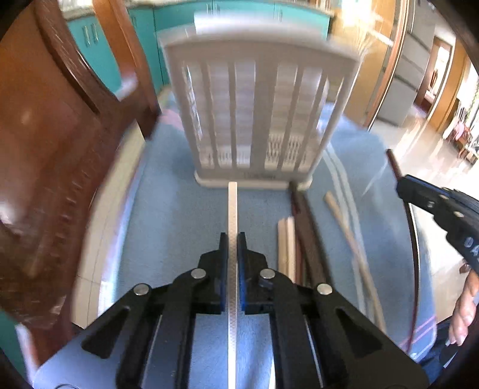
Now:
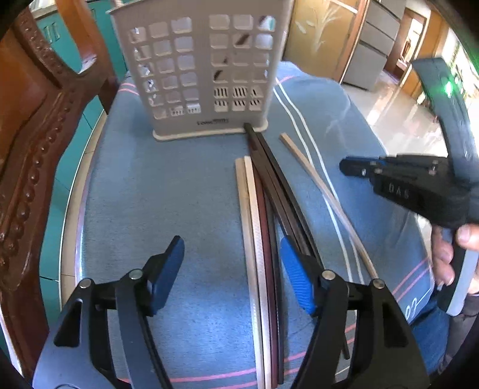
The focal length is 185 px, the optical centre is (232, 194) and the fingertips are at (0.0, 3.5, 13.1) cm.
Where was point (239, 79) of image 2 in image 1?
[295, 136]
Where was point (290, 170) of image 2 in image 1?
[329, 233]
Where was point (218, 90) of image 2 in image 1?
[271, 144]
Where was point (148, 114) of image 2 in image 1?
[193, 155]
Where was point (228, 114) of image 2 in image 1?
[277, 172]
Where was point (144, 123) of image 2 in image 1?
[186, 161]
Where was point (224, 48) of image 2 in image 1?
[285, 102]
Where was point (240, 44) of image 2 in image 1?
[303, 100]
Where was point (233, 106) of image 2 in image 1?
[283, 163]
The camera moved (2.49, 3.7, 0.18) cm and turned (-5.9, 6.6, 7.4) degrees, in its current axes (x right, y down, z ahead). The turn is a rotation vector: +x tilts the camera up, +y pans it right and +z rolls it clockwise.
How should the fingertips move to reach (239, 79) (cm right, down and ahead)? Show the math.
In image 1: (295, 136)
Lens distortion: too large to triangulate
Estimated depth ~ 15.4 cm
Right of the camera ~ 0.8 cm
Down from the camera ~ -11.1 cm
Offset = (right, down, depth) - fingertips = (0.8, -11.1, 15.4) - (0.0, 3.5, 13.1) = (0.8, -14.6, 2.3) cm
Would the fingertips close on that exact spot? no
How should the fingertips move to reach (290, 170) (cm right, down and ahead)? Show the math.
In image 1: (329, 233)
Lens distortion: too large to triangulate
Estimated depth ~ 16.5 cm
Right of the camera ~ 5.4 cm
Down from the camera ~ -2.3 cm
Offset = (right, down, depth) - fingertips = (5.4, -2.3, 16.5) - (0.0, 3.5, 13.1) = (5.4, -5.8, 3.4) cm
Would the fingertips close on that exact spot? no
